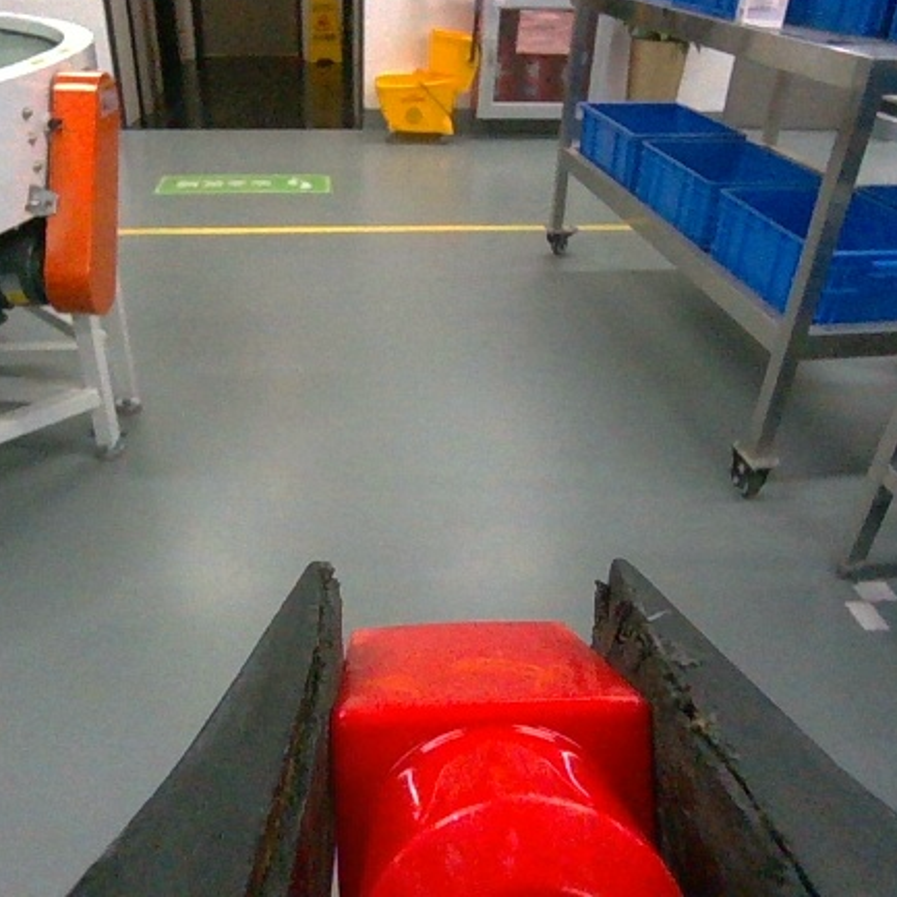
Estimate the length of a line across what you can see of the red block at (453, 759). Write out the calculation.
Actual span ≈ 3.1 cm
Edges: (334, 759), (651, 759)
Span in the image = 651 - 334 = 317 px
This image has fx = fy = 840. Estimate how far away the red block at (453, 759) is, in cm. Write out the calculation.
Depth = focal length * actual span / span in the image = 840 * 3.1 / 317 = 8.2 cm
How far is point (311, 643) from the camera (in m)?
0.08
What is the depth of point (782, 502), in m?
1.80
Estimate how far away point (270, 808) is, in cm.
6.5
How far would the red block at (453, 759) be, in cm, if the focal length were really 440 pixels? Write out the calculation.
Depth = focal length * actual span / span in the image = 440 * 3.1 / 317 = 4.3 cm
